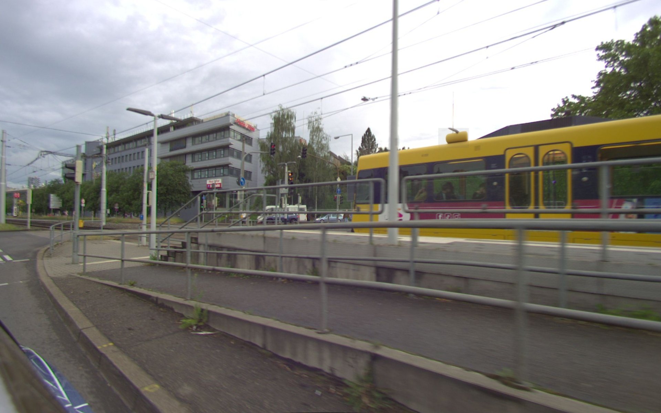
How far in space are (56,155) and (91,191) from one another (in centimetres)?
4520

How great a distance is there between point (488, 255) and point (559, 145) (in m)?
6.13

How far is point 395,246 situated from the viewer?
4434 mm

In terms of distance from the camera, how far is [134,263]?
9.64 m

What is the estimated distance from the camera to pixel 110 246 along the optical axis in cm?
1388

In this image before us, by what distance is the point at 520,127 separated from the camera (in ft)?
29.5

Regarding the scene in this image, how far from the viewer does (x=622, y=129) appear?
736 centimetres

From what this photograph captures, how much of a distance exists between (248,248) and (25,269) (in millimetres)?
6738

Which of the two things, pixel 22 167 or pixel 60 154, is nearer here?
pixel 22 167

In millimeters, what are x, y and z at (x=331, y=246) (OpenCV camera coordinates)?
(90, 593, 5113)

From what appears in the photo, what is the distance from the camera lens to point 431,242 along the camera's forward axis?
5078mm

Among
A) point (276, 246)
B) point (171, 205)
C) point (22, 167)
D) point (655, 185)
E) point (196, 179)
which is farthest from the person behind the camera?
point (196, 179)

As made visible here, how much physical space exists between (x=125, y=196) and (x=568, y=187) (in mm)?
67310

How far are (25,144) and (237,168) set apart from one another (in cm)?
3553

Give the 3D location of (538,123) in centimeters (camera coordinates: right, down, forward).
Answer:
(542, -202, 873)

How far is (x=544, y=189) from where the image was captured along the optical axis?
830cm

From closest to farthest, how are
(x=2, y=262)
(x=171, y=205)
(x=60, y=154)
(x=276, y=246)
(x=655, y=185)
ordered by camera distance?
(x=276, y=246) → (x=655, y=185) → (x=2, y=262) → (x=60, y=154) → (x=171, y=205)

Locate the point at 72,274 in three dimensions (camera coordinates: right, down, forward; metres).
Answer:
(-5.74, 1.53, 7.81)

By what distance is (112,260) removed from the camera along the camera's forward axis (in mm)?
10190

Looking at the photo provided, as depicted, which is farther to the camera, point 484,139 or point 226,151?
point 226,151

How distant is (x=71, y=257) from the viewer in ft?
35.9

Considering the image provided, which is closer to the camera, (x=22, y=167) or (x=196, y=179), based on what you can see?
(x=22, y=167)

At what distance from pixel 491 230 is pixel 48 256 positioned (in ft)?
44.5
